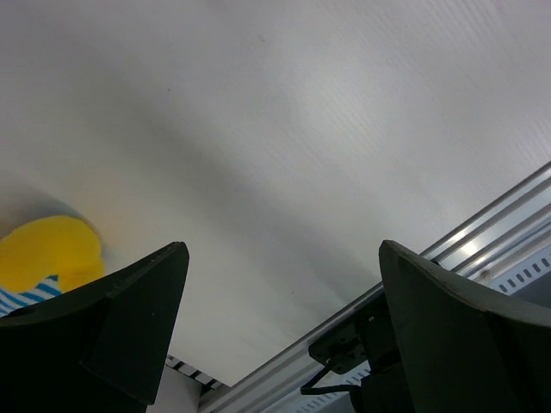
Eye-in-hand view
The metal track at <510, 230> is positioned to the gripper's right.
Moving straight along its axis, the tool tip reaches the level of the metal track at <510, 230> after 5.3 inches.
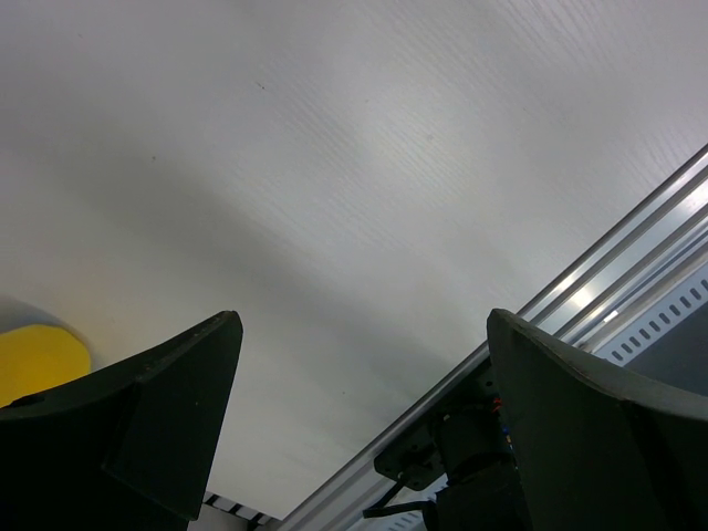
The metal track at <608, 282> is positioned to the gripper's right.
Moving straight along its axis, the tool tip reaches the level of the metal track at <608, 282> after 5.9 inches.
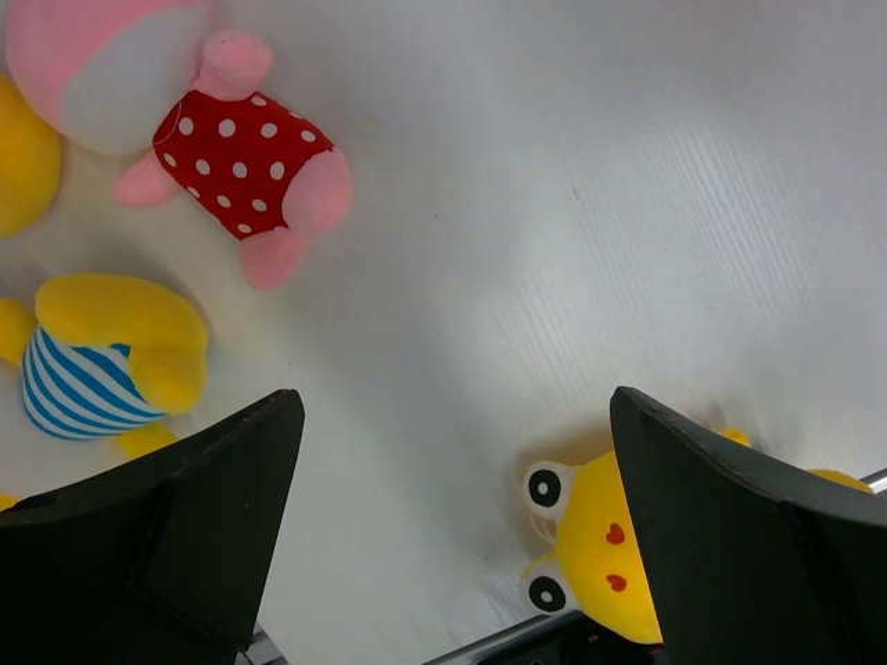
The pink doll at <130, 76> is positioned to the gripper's left.
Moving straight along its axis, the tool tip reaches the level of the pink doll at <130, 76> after 6.2 inches.
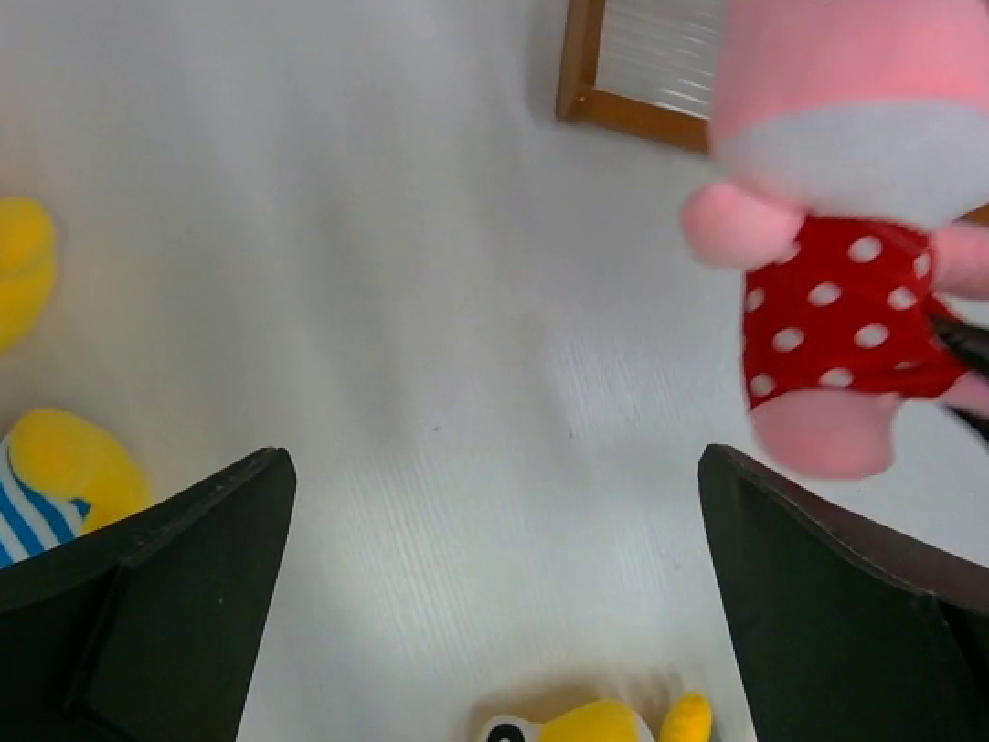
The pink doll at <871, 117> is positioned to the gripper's right.
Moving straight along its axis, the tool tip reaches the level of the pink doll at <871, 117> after 4.5 inches.
